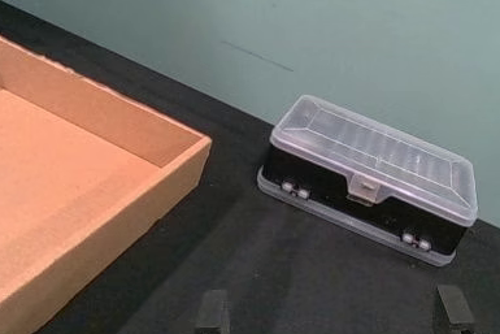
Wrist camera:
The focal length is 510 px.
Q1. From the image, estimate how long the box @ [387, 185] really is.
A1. 15.1 cm

